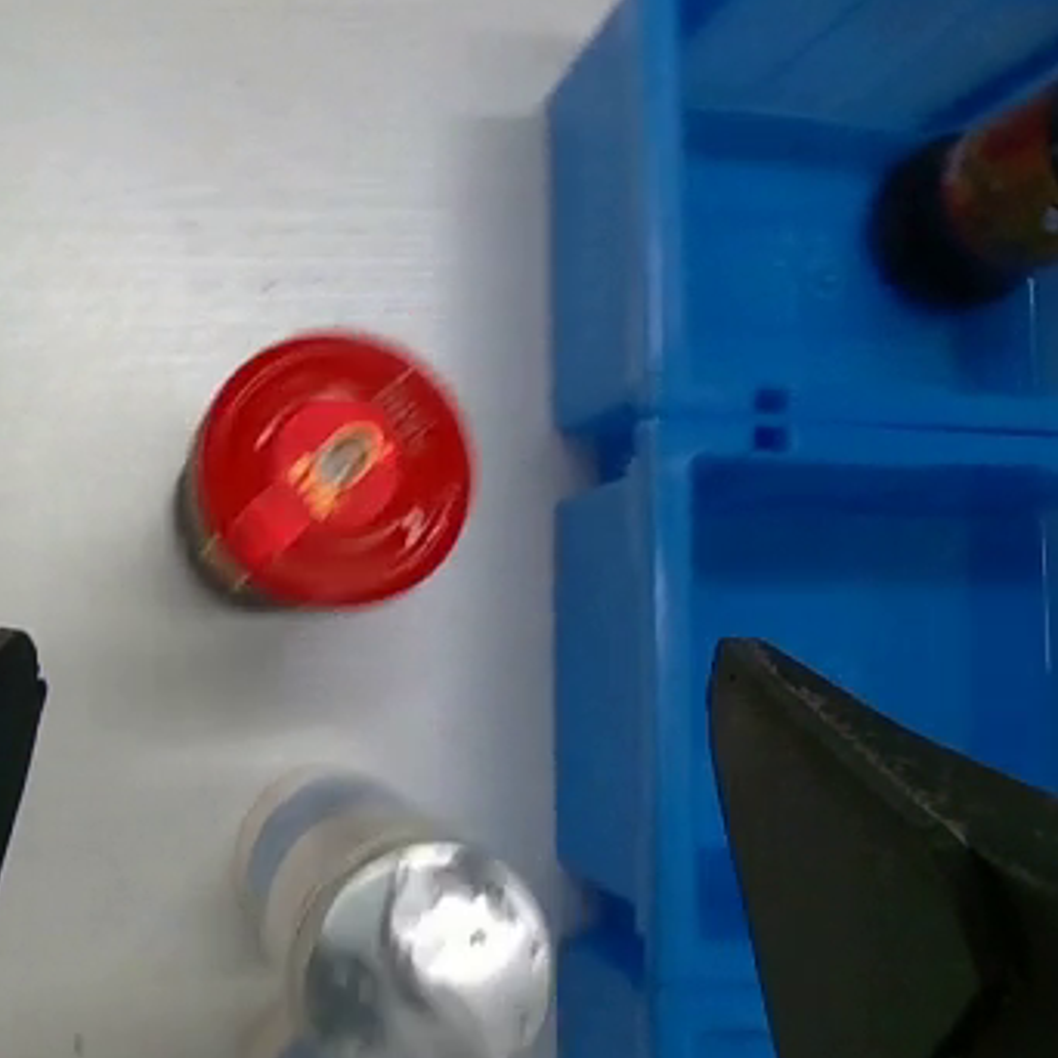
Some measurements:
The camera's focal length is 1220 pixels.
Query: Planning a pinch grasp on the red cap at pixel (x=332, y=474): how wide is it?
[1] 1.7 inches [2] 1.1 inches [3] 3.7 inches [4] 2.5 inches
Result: 4
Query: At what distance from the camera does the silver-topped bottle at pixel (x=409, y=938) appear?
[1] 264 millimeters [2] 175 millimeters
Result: 1
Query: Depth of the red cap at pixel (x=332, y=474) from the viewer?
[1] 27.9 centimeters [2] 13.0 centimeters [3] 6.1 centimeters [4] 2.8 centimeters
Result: 1
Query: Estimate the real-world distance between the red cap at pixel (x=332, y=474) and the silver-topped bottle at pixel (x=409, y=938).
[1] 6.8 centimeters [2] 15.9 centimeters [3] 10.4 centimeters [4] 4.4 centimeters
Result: 3
